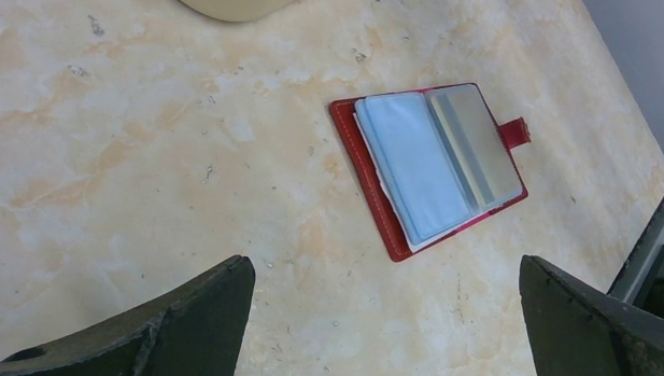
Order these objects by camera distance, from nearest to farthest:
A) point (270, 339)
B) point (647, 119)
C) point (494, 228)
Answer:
point (270, 339) < point (494, 228) < point (647, 119)

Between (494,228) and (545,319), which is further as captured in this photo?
(494,228)

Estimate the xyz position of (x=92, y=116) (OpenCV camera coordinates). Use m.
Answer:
(-0.102, -0.030, 0.212)

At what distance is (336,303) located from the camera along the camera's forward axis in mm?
243

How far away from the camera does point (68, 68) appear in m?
0.214

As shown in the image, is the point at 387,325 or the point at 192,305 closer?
the point at 192,305

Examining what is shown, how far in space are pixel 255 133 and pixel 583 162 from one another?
0.352 metres

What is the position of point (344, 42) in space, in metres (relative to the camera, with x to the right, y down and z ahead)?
(0.009, -0.096, 0.313)

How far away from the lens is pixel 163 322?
94mm

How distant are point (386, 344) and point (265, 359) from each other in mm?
71

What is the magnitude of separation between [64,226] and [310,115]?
137 mm

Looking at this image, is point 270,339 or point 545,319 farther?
point 270,339

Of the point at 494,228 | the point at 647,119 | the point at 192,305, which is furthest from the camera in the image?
the point at 647,119

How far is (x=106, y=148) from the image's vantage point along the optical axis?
210mm

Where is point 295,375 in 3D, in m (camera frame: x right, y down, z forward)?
(-0.017, 0.088, 0.218)

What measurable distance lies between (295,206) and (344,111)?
0.235 ft

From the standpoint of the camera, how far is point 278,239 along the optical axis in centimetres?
23.8

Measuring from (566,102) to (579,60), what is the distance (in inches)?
3.65

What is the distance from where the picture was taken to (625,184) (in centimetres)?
48.7

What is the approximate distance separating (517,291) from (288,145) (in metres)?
0.196

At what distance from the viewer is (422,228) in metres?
0.279

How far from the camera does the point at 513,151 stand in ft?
1.253

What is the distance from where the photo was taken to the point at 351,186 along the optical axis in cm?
27.4
